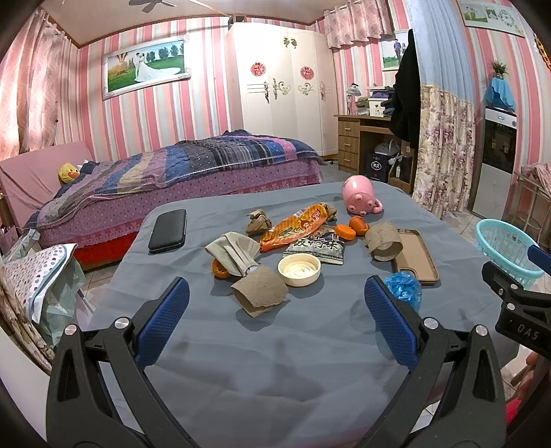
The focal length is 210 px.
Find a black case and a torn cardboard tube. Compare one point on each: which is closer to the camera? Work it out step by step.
Black case: at (168, 229), depth ≈ 42.5 cm
Torn cardboard tube: at (259, 290), depth ≈ 24.7 cm
Compare the depths: 24.7 < 42.5
Closer to the camera: torn cardboard tube
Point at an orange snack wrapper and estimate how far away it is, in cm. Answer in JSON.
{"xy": [293, 226], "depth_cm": 40.6}
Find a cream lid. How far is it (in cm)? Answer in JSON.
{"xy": [299, 270], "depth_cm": 30.5}
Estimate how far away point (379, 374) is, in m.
0.15
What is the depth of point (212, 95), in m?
2.63
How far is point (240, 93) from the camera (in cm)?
227.6
